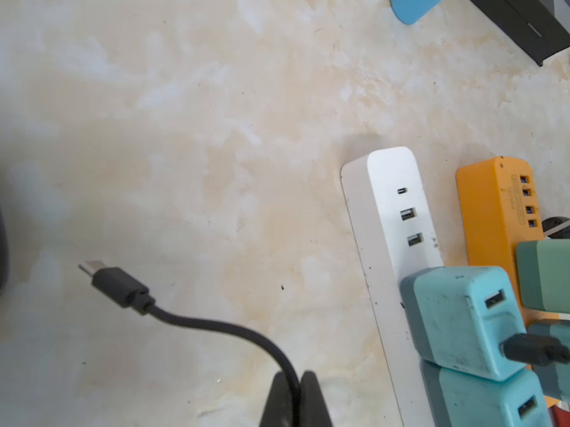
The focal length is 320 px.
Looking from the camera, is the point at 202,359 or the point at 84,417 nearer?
the point at 84,417

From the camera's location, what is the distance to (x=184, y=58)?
16.2 centimetres

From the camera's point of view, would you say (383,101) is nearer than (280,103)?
No

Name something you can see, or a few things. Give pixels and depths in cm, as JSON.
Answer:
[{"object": "white power strip", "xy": [394, 236], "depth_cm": 17.1}, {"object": "teal adapter", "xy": [459, 322], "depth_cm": 13.6}]

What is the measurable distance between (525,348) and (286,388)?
0.096 metres

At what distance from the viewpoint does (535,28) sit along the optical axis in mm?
309

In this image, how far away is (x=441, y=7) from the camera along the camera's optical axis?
0.275 metres

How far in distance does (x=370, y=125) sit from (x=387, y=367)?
0.464 ft

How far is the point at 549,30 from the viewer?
307mm

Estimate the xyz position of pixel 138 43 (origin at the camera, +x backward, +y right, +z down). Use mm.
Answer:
(-153, -68, -75)

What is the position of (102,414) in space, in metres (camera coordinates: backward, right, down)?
(-0.125, -0.068, 0.071)

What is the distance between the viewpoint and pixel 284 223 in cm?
17.2

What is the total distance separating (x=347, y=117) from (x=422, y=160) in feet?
0.229

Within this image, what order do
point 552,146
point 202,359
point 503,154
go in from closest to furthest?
point 202,359
point 503,154
point 552,146

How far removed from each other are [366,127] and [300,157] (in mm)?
58

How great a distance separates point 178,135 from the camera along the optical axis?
0.154 m

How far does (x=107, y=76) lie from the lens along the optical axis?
0.145m

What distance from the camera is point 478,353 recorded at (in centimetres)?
13.1
